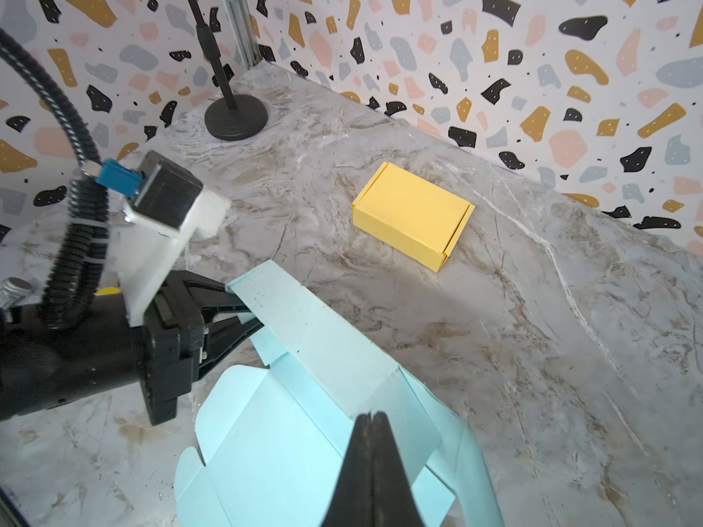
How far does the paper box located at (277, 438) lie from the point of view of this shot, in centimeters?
approx. 27.5 cm

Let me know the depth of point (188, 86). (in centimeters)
approx. 64.9 cm

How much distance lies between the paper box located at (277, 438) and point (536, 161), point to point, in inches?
approx. 21.9 in

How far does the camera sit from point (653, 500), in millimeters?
approx. 292 mm

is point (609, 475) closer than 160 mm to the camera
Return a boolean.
false

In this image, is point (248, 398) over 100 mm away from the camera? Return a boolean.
true

